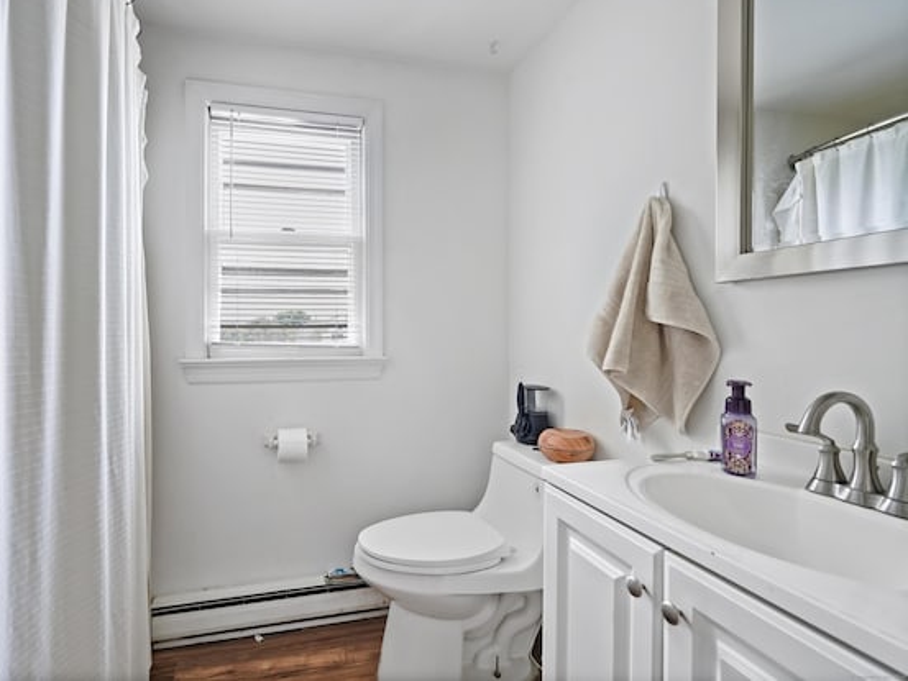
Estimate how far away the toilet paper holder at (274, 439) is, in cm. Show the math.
Edge pixels: (264, 441), (319, 437)
Real span ~ 21.0 cm
Span in the image = sqrt((319 - 264)**2 + (441 - 437)**2) = 55 px
Focal length ~ 500 px
Distance from the camera = focal length * real span / span in the image = 500 * 21.0 / 55 = 190.9 cm
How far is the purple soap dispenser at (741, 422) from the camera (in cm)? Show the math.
Edge pixels: (738, 380), (738, 476)
Real span ~ 20.0 cm
Span in the image = 476 - 380 = 96 px
Distance from the camera = focal length * real span / span in the image = 500 * 20.0 / 96 = 104.2 cm
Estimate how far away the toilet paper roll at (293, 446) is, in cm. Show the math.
Edge pixels: (276, 443), (311, 443)
Real span ~ 13.0 cm
Span in the image = 311 - 276 = 35 px
Distance from the camera = focal length * real span / span in the image = 500 * 13.0 / 35 = 185.7 cm
